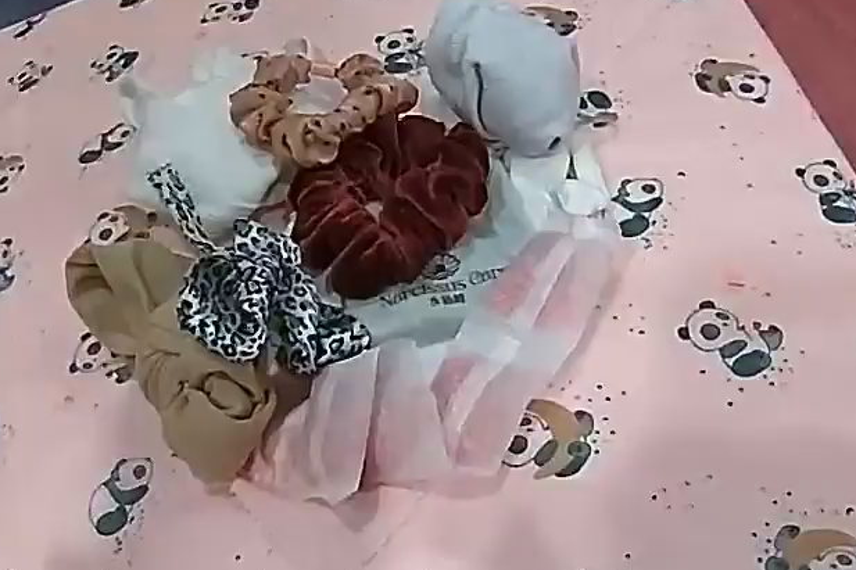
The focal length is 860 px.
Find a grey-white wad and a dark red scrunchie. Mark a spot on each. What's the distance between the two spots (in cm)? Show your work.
Grey-white wad: pixel (501, 71), depth ~ 29.1 cm
Dark red scrunchie: pixel (389, 203), depth ~ 28.8 cm
Offset in the image plane ~ 6.1 cm
Depth offset = 29.1 - 28.8 = 0.3 cm
Total distance = sqrt(offset in the image plane**2 + depth offset**2) = sqrt(6.1**2 + 0.3**2) = 6.1 cm
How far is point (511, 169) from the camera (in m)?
0.327
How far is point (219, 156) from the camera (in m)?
0.314
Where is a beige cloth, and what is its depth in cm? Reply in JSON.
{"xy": [175, 355], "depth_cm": 27.2}
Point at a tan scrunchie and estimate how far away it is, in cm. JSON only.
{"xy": [307, 106], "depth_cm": 31.9}
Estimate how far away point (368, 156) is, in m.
0.311
